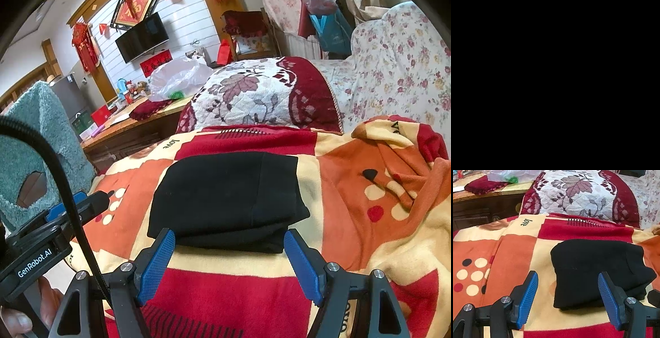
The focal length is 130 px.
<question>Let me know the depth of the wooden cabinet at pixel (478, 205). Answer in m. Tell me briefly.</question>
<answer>That's 0.713 meters.</answer>
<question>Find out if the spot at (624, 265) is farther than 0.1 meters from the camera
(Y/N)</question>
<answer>Y</answer>
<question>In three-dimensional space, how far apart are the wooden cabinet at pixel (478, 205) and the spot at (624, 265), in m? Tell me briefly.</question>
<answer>Around 0.863 meters.</answer>
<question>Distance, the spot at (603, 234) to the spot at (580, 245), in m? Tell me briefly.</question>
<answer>approx 0.176 meters</answer>
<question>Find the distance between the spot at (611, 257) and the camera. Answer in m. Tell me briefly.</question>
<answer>I'd estimate 0.264 meters.</answer>
